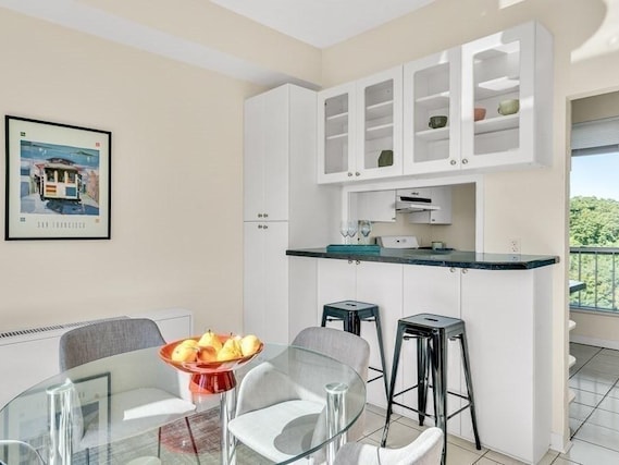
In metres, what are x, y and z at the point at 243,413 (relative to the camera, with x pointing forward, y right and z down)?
(1.62, -0.25, 0.69)

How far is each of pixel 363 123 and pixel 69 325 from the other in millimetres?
2450

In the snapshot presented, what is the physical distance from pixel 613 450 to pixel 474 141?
1.98 metres

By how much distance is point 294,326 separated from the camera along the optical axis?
335 cm

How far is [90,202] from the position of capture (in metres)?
2.86

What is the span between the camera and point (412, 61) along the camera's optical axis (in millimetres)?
2911

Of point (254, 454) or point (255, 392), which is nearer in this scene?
point (254, 454)

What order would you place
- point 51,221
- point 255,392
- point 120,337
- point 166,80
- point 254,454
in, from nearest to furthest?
1. point 254,454
2. point 255,392
3. point 120,337
4. point 51,221
5. point 166,80

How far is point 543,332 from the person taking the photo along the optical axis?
2371mm

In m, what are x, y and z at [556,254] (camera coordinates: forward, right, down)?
(2.48, 1.48, 0.13)

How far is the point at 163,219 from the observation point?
3.23 m

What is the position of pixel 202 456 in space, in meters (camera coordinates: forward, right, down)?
(1.36, -0.34, 0.72)

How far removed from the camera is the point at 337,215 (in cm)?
377

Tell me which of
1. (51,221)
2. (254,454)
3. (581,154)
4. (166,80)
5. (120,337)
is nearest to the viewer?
(254,454)

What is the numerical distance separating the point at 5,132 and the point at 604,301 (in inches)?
219

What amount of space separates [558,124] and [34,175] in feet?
10.5

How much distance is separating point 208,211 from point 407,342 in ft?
6.11

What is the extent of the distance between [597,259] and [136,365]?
477 centimetres

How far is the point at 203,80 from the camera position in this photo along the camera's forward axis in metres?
3.44

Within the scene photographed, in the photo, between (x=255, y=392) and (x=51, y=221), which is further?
(x=51, y=221)

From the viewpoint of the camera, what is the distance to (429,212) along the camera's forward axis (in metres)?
4.18

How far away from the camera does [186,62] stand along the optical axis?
3.32 metres

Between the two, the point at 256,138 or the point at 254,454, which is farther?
the point at 256,138
